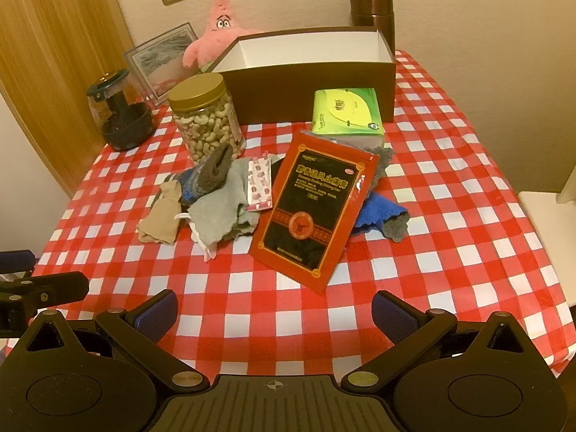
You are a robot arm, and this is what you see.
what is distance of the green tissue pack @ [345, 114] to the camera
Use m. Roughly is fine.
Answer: 0.39 m
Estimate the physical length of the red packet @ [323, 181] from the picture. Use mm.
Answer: 159 mm
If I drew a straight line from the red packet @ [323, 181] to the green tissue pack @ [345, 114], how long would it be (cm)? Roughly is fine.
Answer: 13 cm
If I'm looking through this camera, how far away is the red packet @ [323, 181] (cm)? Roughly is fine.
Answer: 33 cm
